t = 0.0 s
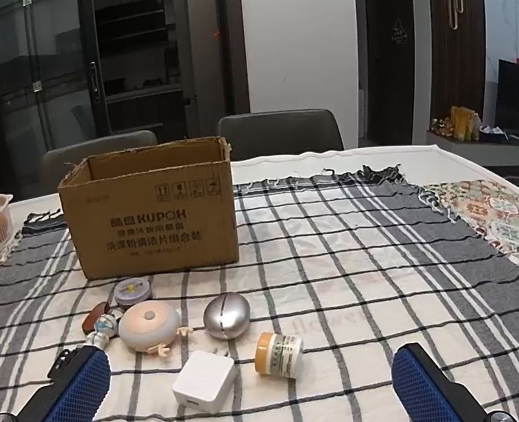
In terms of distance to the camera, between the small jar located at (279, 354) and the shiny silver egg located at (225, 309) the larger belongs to the shiny silver egg.
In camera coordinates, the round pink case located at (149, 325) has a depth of 0.338 m.
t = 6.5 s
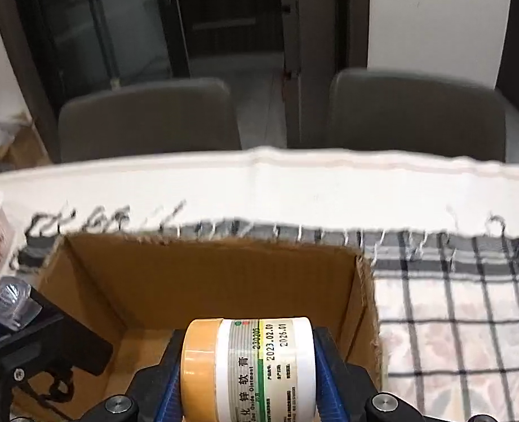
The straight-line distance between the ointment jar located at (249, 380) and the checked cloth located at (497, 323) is 0.361 m.
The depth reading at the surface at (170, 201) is 0.505 m.
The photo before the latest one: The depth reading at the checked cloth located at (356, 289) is 0.420 m.
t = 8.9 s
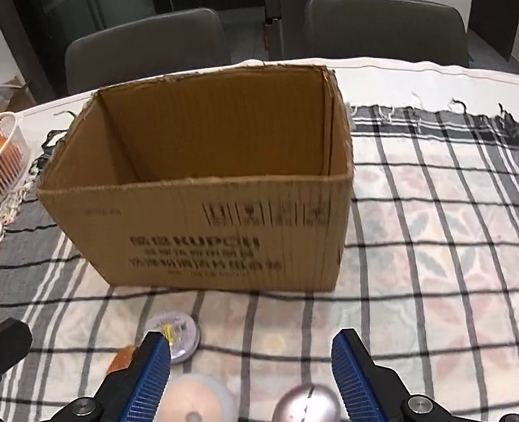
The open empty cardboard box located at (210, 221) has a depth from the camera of 0.232 m.
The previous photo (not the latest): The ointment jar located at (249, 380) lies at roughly 0.089 m from the camera.
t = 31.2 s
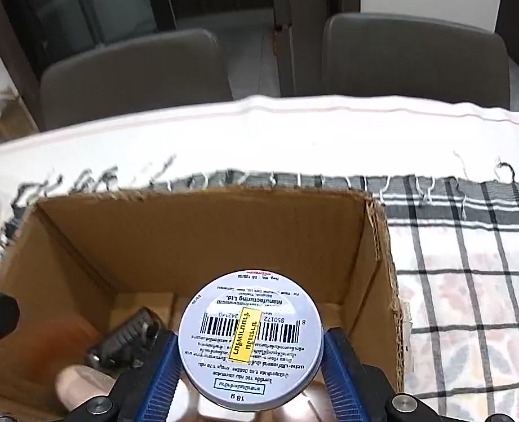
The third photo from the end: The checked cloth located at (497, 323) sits 0.312 m from the camera.
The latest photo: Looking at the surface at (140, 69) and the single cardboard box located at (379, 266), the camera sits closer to the single cardboard box located at (379, 266).
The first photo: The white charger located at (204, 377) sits 0.284 m from the camera.
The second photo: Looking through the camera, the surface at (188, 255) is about 0.236 m away.
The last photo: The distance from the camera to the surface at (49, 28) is 1.233 m.
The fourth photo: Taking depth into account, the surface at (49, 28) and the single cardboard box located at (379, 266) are 1.726 m apart.
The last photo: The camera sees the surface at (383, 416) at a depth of 0.068 m.
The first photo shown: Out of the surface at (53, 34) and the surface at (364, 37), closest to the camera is the surface at (53, 34).
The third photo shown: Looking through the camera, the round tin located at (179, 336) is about 0.278 m away.
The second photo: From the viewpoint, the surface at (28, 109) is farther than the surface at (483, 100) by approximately 0.867 m.
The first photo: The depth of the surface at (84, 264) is 0.449 m.
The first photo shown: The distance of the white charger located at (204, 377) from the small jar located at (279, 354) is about 0.071 m.
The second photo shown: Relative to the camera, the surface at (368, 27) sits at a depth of 1.124 m.
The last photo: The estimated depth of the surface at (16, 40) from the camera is 1.209 m.
